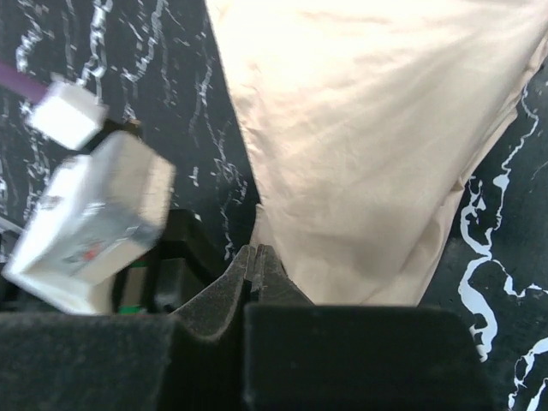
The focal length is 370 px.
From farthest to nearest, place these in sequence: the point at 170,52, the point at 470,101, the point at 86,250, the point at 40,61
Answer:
the point at 40,61, the point at 170,52, the point at 470,101, the point at 86,250

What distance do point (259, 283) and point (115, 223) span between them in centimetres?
5.1

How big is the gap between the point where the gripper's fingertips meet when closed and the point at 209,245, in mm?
60

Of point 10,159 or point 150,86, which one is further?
point 10,159

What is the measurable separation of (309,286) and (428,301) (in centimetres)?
7.8

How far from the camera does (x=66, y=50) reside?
35.6 cm

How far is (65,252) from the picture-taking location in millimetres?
120

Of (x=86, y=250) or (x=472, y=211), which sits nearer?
(x=86, y=250)

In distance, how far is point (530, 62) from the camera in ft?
0.552

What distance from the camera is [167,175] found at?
13.6cm

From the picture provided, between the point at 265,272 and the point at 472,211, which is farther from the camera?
the point at 472,211

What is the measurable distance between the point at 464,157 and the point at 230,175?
169 mm

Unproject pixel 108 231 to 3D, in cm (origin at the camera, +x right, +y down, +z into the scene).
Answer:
(-5.3, 0.8, 11.8)

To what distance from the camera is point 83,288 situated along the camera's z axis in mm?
134

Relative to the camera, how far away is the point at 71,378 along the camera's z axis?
30mm

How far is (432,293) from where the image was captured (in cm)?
22.2

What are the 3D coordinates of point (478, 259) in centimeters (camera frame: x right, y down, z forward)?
(11.4, 3.0, 20.4)

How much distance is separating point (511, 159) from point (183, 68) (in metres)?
0.228

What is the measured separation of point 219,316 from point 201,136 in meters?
0.231

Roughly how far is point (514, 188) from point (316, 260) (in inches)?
4.25

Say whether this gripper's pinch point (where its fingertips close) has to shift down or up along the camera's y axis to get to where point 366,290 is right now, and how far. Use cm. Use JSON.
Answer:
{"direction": "down", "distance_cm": 2.6}

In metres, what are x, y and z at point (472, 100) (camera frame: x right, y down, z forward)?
(0.082, -0.043, 0.153)

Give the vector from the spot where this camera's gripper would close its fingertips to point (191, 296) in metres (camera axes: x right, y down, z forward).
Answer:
(-0.030, 0.022, 0.018)

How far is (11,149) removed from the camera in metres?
0.458

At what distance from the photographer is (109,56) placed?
325 millimetres

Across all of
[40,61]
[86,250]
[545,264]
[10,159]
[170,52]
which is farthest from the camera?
[10,159]

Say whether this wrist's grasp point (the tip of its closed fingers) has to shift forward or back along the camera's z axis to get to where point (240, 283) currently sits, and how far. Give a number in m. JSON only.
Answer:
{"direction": "back", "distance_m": 0.050}
